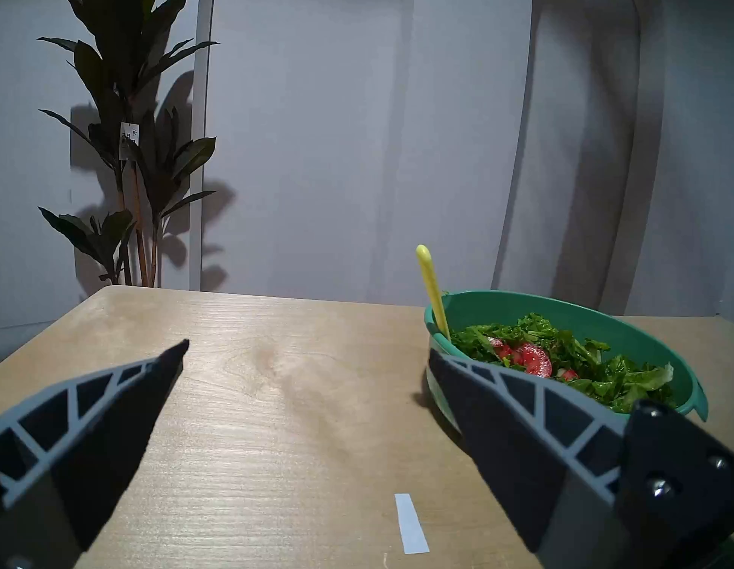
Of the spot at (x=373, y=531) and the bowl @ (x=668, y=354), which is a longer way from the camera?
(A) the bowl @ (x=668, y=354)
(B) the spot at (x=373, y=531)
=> (A)
